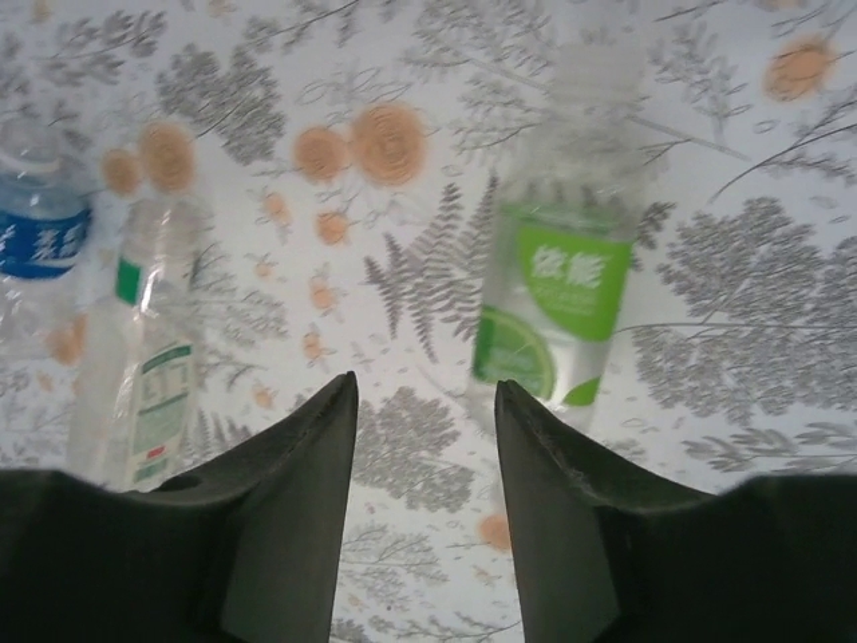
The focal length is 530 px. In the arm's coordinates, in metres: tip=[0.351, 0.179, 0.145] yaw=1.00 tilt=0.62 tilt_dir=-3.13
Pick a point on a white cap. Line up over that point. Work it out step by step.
White cap: pixel (28, 144)
Going straight down, the gripper lands at: (495, 305)
Offset right in the image ≈ -0.286 m
Offset up in the image ≈ 0.058 m
Image right, in the arm's axes = (cos(yaw), sin(yaw)) = (cos(1.00), sin(1.00)) = (0.540, 0.841)
Image up, in the arm's axes = (-sin(yaw), cos(yaw)) = (-0.841, 0.540)
Move = offset right * image right + offset up * image up = -0.286 * (0.540, 0.841) + 0.058 * (-0.841, 0.540) = (-0.203, -0.209) m
Goal = tip + move = (0.351, 0.179) + (-0.203, -0.209) = (0.148, -0.030) m
Distance to move = sqrt((-0.203)^2 + (-0.209)^2) = 0.291 m
Lined up already (within 0.02 m)? 0.291 >= 0.02, so no
